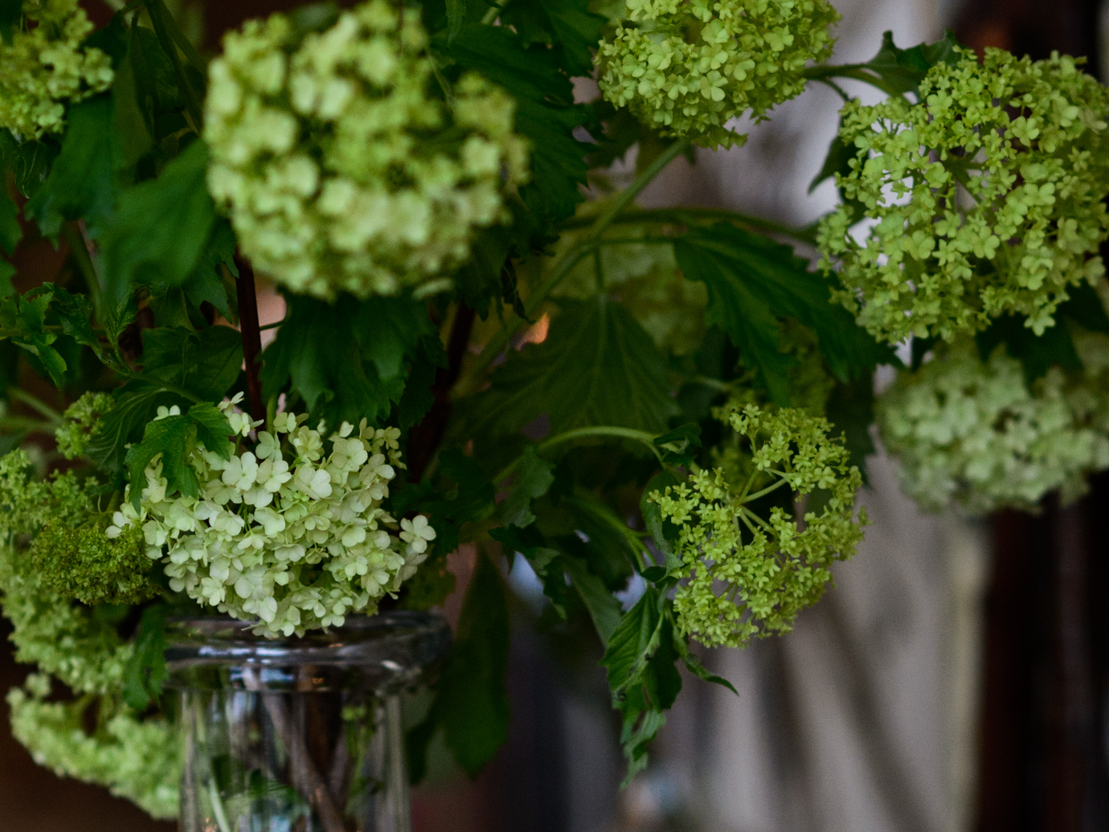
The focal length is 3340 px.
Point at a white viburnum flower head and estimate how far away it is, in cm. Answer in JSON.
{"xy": [281, 524], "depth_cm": 67.0}
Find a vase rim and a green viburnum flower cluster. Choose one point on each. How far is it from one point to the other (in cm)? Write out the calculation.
Vase rim: pixel (309, 654), depth ≈ 73.8 cm
Green viburnum flower cluster: pixel (75, 638), depth ≈ 74.2 cm
Offset in the image plane ≈ 5.2 cm
Depth offset = 74.2 − 73.8 = 0.4 cm
Straight-line distance = √(offset in the image plane² + depth offset²) = √(5.2² + 0.4²) = 5.2 cm
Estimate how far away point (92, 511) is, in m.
0.701
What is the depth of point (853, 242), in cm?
71.2
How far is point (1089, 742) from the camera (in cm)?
103.4
